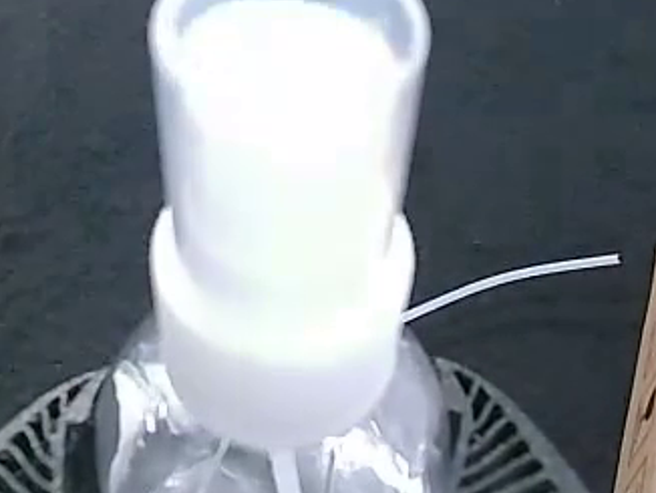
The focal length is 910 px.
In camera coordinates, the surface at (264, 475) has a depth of 11.2 centimeters.
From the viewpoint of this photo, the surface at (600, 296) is 32.1 centimeters away.
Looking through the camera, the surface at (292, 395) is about 10.0 centimeters away.
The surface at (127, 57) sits 38.9 centimeters from the camera.
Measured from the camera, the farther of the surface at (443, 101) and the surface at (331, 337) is the surface at (443, 101).
